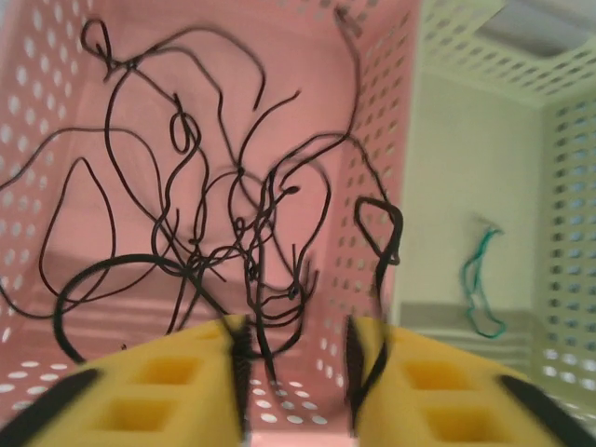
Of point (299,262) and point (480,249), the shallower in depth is point (299,262).
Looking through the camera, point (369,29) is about 269 mm away.
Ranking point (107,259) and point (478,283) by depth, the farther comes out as point (478,283).
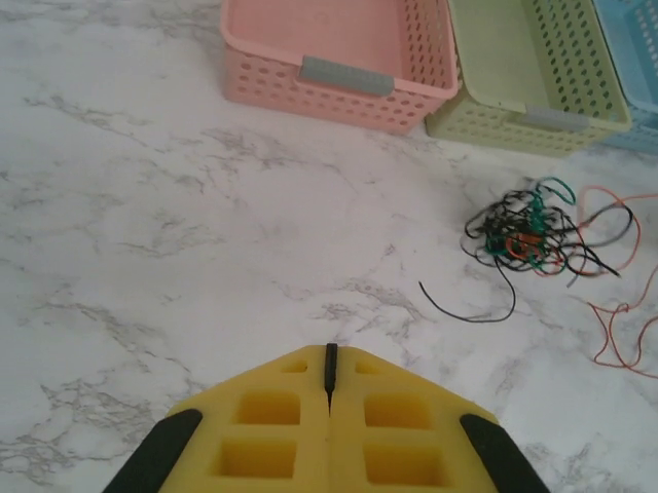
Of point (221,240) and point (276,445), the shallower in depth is point (276,445).
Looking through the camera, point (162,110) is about 357 mm away.
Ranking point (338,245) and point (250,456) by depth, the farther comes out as point (338,245).
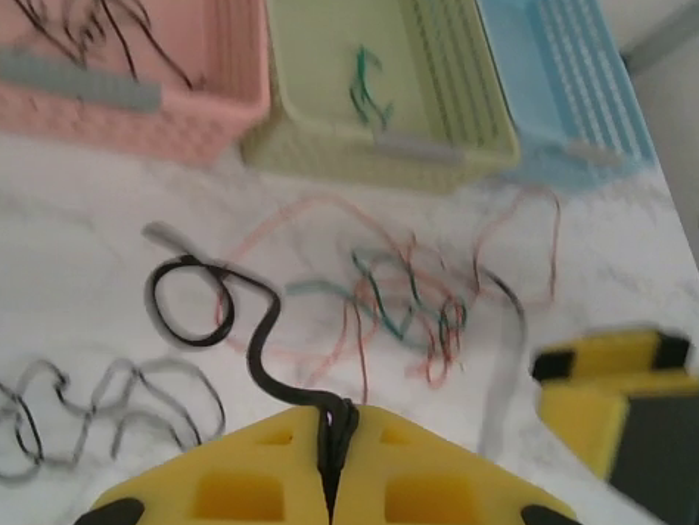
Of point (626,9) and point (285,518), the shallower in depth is point (285,518).
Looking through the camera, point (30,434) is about 286 mm away.
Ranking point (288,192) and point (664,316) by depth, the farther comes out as point (664,316).
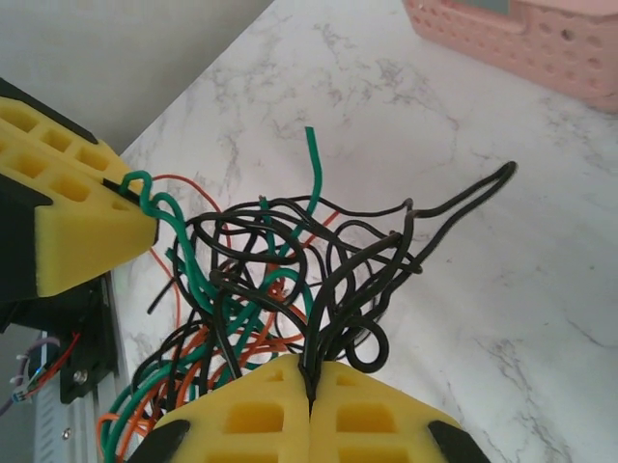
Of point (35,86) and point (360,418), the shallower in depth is point (360,418).
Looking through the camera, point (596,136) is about 227 mm away.
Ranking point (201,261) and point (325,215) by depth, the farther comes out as point (201,261).
